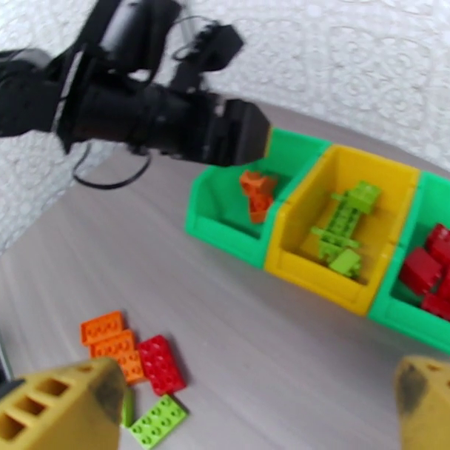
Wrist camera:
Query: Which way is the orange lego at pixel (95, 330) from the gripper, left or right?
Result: Left.
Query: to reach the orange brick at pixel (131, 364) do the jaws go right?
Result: Nope.
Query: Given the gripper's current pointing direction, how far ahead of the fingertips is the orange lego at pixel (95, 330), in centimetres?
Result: 17.4 cm.
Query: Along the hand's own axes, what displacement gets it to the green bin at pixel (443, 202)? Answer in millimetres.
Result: Right: 218 mm; down: 39 mm; forward: 248 mm.
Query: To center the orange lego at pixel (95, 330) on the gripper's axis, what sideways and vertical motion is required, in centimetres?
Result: Left: 21.1 cm; down: 17.9 cm.
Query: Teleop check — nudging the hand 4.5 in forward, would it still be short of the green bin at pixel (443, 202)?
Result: Yep.
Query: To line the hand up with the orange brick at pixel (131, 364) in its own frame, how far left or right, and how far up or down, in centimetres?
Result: Left: 14.6 cm; down: 18.0 cm.
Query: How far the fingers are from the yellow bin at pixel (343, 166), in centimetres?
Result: 34.0 cm.
